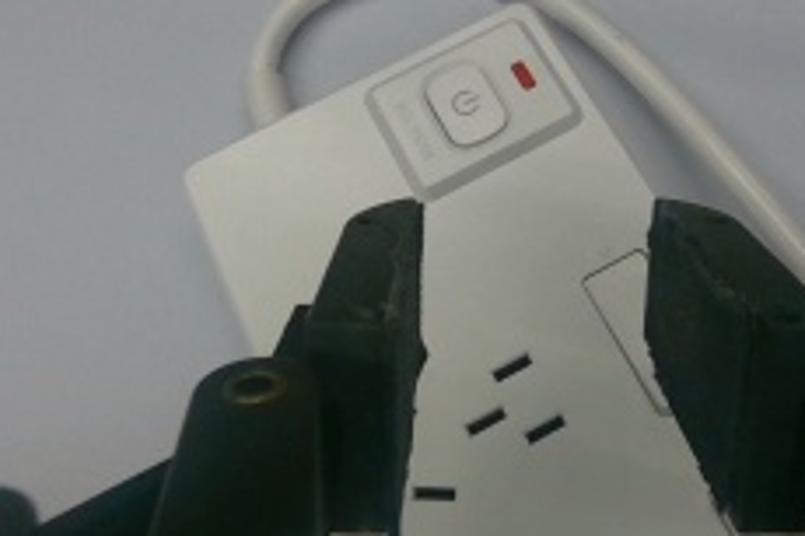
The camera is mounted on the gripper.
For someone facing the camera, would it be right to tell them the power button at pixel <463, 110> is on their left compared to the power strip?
yes
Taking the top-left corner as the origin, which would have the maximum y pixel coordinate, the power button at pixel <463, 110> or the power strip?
the power strip
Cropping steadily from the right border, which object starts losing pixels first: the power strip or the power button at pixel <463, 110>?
the power button
